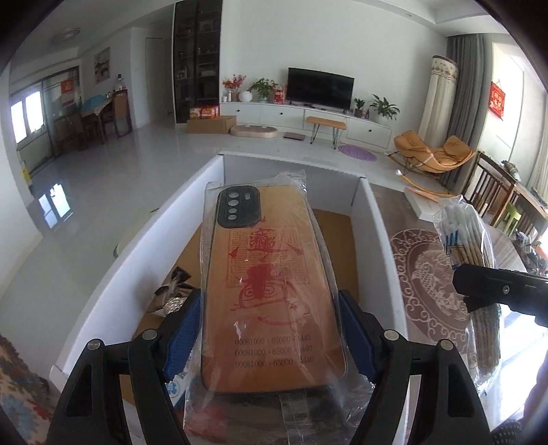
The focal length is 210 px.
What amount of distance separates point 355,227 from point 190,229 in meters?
0.310

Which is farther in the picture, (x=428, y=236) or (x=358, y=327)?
(x=428, y=236)

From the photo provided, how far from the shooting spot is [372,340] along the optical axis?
7.1 cm

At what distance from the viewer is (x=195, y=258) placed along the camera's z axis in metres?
0.332

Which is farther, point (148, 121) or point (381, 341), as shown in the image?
point (148, 121)

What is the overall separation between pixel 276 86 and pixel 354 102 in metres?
1.099

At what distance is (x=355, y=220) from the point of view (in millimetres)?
394

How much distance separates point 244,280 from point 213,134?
290.5 cm

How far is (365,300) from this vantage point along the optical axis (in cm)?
26.7

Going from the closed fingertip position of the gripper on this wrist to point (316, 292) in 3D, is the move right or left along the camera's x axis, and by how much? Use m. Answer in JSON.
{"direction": "right", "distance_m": 0.027}

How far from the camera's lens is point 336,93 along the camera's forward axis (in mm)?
2261

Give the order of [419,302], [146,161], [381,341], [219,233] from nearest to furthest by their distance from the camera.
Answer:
[381,341], [219,233], [419,302], [146,161]

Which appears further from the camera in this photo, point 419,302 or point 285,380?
point 419,302

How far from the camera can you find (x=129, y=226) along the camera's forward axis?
1.278 m

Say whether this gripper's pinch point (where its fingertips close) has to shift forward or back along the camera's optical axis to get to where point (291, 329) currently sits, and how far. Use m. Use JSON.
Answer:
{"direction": "back", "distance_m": 0.033}

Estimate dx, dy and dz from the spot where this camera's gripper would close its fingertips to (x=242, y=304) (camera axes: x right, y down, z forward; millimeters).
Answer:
(-13, 1, -23)

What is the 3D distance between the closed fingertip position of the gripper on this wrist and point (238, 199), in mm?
76

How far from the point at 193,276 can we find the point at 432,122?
3161 mm

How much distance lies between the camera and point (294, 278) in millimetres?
118

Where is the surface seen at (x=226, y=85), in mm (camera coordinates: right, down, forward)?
(-609, -2216, 2442)

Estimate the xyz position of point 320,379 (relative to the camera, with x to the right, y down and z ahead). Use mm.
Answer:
(25, 68, 82)

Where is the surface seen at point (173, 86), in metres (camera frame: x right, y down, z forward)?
(-1.504, -2.406, 2.465)

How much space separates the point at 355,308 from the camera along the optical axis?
0.095 meters

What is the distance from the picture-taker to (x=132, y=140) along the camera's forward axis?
2.707m

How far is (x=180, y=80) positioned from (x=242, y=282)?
3.631m

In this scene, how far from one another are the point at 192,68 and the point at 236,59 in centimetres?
69.0

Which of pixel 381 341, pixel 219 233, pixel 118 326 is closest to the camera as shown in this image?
pixel 381 341
